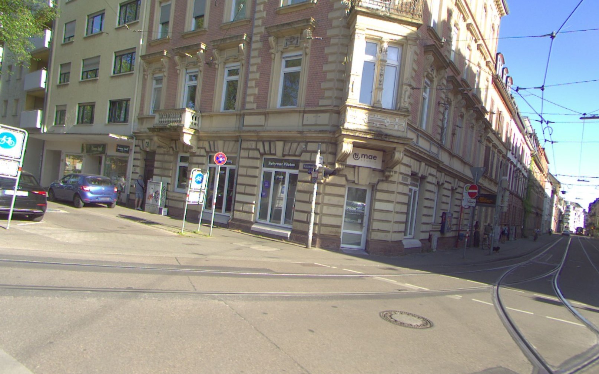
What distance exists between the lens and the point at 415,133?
13988 mm

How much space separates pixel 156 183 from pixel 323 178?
381 inches

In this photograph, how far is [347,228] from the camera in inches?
544

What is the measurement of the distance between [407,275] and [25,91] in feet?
107

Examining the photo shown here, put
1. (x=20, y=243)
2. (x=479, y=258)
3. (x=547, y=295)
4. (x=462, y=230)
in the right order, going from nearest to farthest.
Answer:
(x=20, y=243) → (x=547, y=295) → (x=479, y=258) → (x=462, y=230)

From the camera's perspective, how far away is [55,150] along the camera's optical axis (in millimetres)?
25938

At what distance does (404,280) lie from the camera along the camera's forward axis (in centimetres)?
845

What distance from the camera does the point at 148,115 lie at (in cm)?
1942

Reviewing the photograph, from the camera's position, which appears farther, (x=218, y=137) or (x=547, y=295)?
(x=218, y=137)

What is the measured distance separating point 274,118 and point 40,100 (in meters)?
25.5

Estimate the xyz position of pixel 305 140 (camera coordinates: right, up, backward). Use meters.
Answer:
(0.25, 1.63, -13.37)

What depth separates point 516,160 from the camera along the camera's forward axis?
37001mm

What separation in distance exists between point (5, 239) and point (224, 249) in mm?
4749

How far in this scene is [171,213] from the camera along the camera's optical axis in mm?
17787

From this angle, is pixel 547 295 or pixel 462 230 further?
pixel 462 230

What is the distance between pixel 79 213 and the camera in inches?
591

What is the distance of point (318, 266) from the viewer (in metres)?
8.90

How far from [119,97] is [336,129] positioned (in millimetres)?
14742

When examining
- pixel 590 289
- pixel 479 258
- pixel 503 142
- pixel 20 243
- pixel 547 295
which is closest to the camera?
pixel 20 243

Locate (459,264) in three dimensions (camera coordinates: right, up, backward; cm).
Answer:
(600, -279, -1332)

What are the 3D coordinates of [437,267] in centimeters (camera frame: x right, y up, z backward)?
(450, -254, -1161)

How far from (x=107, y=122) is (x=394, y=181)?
1769 centimetres

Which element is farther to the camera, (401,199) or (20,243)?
(401,199)
